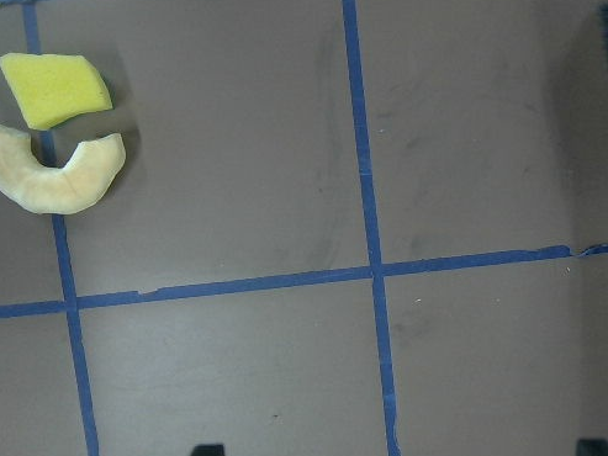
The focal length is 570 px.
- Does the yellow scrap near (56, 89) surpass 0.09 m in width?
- no
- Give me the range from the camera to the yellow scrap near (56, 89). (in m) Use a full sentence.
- In camera coordinates, the yellow scrap near (56, 89) has a depth of 0.415 m.
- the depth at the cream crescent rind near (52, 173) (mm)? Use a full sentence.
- From the lens, the cream crescent rind near (52, 173) is about 424 mm away.
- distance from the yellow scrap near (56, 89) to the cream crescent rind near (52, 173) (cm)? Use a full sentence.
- The Euclidean distance from the yellow scrap near (56, 89) to the cream crescent rind near (52, 173) measures 6.1 cm.
